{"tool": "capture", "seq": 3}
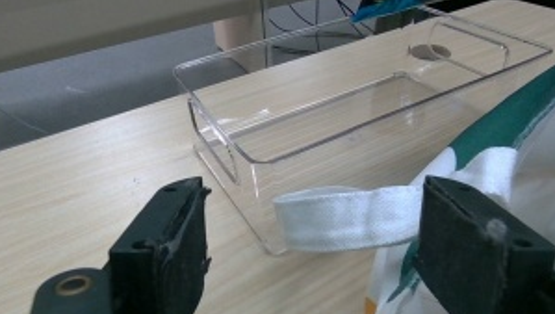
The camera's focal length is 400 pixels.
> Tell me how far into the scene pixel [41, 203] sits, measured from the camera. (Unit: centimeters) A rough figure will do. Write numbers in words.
thirty-two centimetres
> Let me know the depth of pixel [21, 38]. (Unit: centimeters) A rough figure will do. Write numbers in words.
one hundred twenty-nine centimetres
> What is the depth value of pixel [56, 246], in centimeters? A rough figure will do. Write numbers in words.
twenty-eight centimetres
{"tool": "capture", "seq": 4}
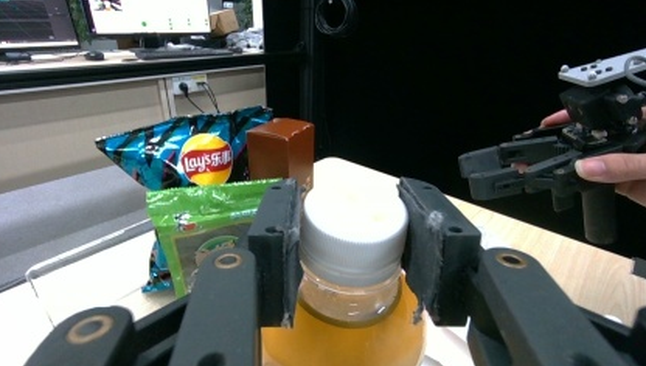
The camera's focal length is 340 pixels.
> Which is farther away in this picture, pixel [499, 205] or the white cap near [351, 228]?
pixel [499, 205]
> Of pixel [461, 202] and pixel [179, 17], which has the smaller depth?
pixel [461, 202]
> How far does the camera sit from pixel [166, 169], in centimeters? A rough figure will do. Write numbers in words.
thirty-two centimetres
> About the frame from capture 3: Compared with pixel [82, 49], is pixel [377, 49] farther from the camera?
no
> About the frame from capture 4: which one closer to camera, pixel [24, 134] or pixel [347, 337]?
pixel [347, 337]
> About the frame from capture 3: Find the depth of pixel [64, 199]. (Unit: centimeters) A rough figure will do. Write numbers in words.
thirty-two centimetres
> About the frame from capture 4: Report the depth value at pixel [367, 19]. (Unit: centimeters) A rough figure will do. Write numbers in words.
one hundred twenty-seven centimetres
